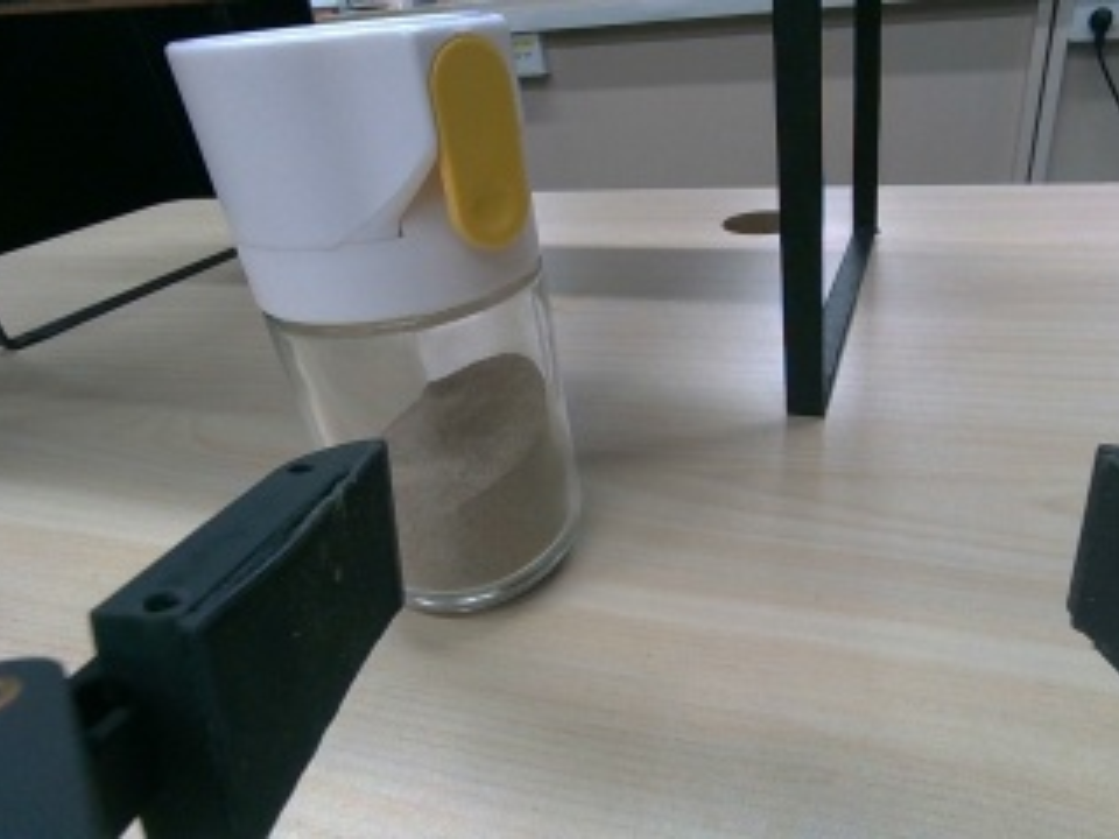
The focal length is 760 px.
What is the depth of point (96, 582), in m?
0.242
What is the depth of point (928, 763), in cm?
16.5
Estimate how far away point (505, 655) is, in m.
0.202
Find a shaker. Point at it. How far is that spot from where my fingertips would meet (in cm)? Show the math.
Where the fingertips would meet: pixel (720, 464), depth ≈ 11.2 cm
Shaker: pixel (354, 117), depth ≈ 15.3 cm
Ahead = object depth - fingertip depth = 15.3 - 11.2 = 4.1 cm
Right of the fingertips ≈ -7.1 cm
Down from the fingertips ≈ -6.8 cm
Distance = sqrt(ahead^2 + right^2 + down^2) = sqrt(4.1^2 + (-7.1)^2 + (-6.8)^2) = 10.7 cm
